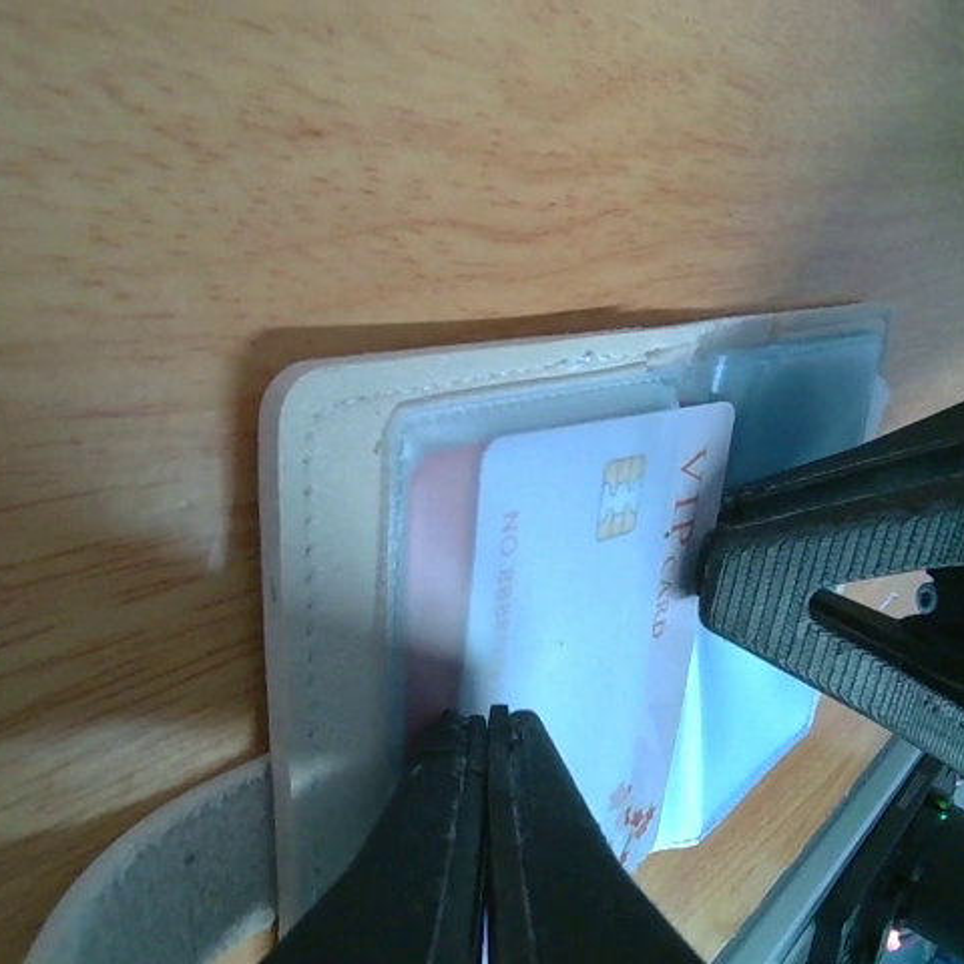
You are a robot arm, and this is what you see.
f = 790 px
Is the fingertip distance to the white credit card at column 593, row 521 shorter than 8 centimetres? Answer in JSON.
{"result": true}
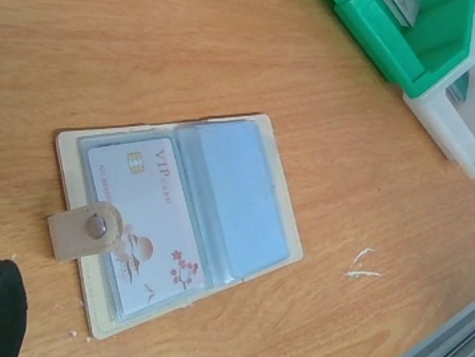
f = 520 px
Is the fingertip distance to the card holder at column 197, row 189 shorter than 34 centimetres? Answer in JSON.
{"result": true}
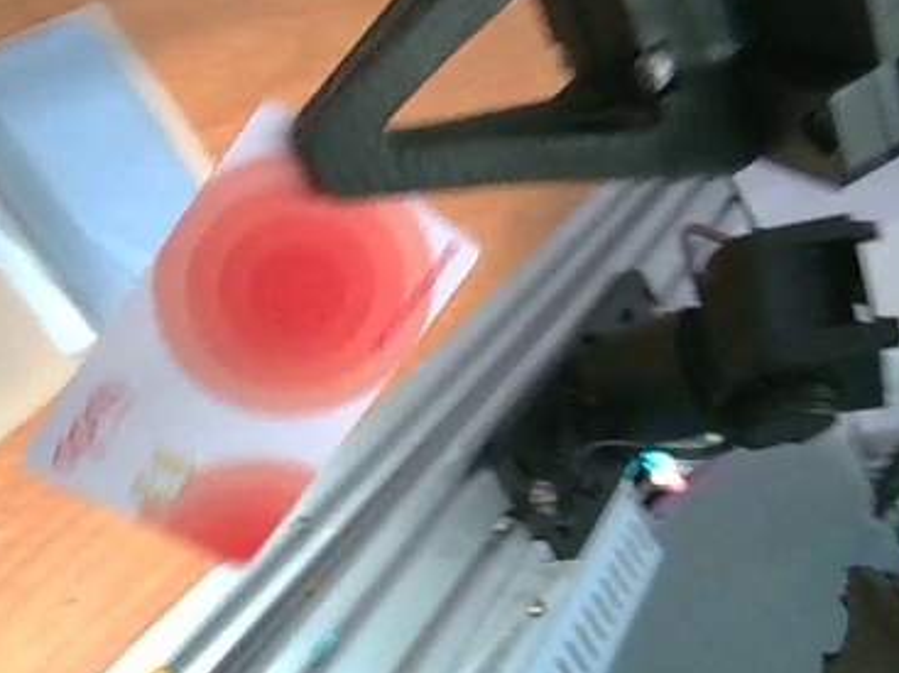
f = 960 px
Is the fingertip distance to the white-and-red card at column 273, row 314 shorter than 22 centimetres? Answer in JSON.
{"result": true}
